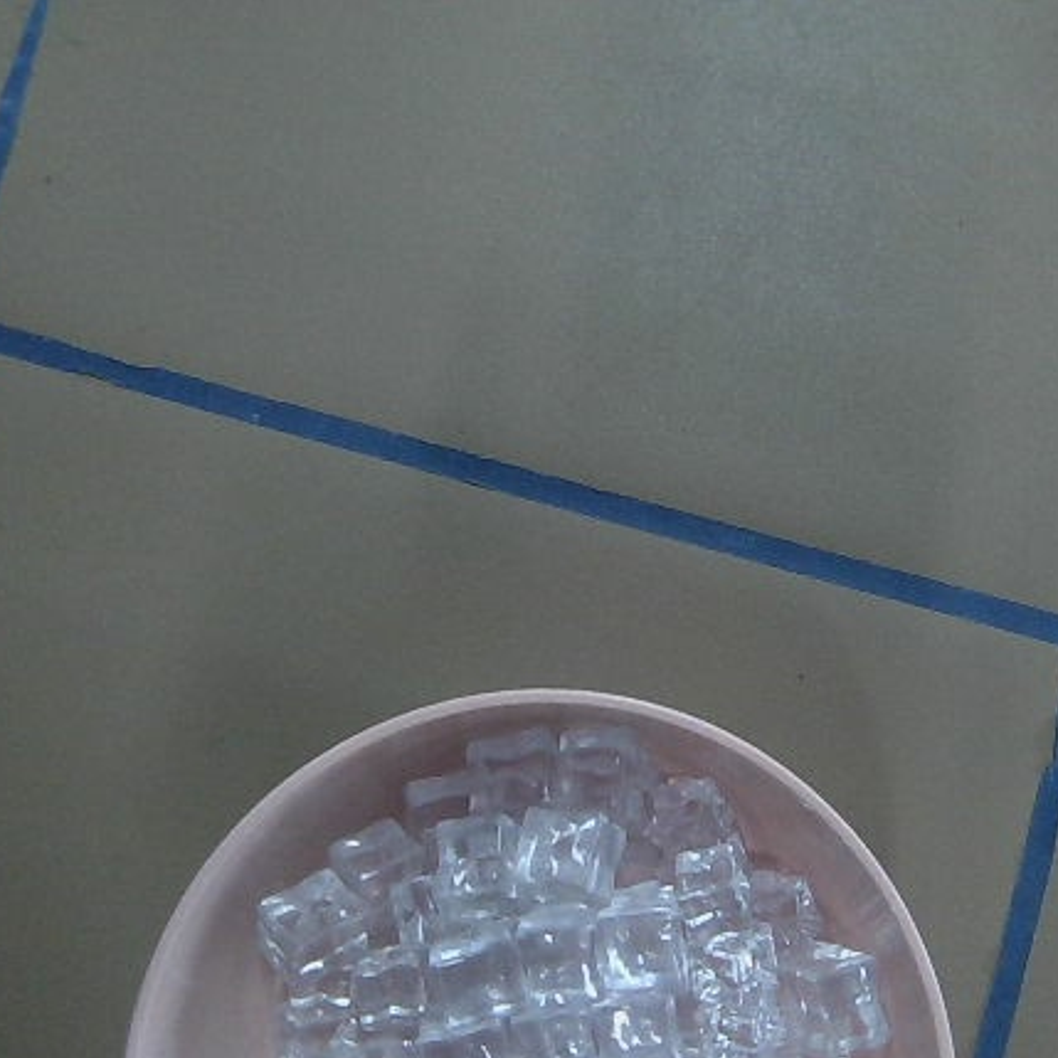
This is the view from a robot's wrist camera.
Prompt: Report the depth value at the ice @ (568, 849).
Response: Approximately 12.4 inches

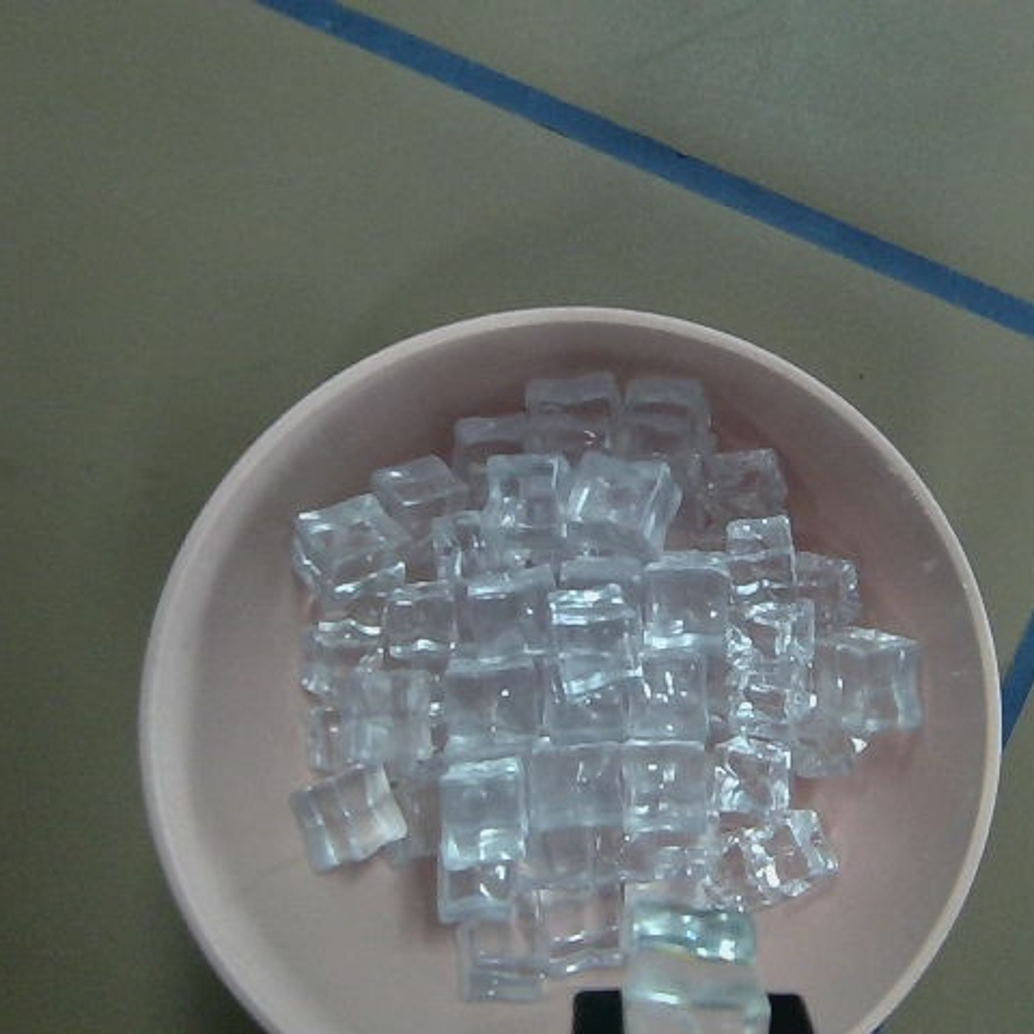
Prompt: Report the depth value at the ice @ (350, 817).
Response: Approximately 11.2 inches

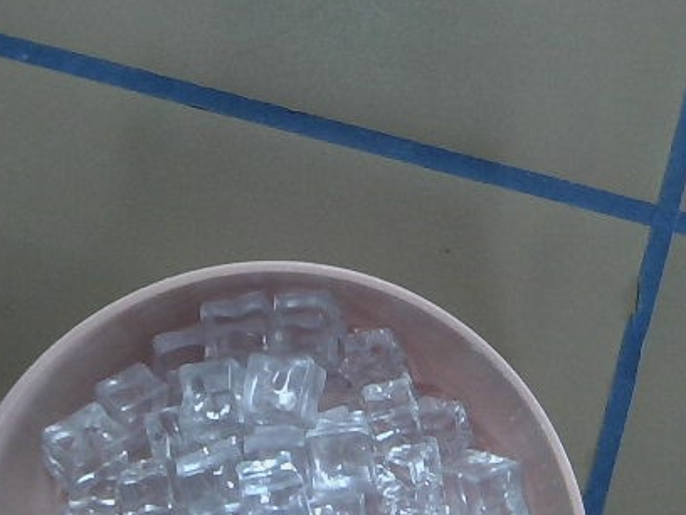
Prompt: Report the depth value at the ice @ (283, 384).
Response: Approximately 10.9 inches

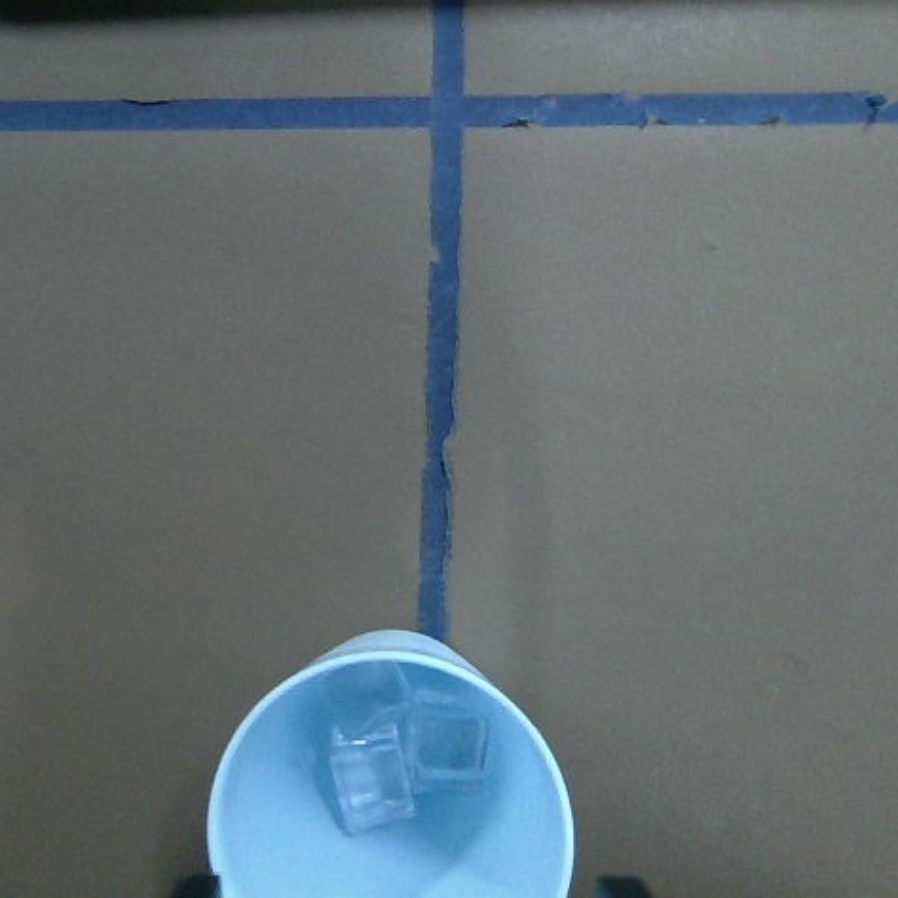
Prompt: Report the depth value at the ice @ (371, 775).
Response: Approximately 10.2 inches

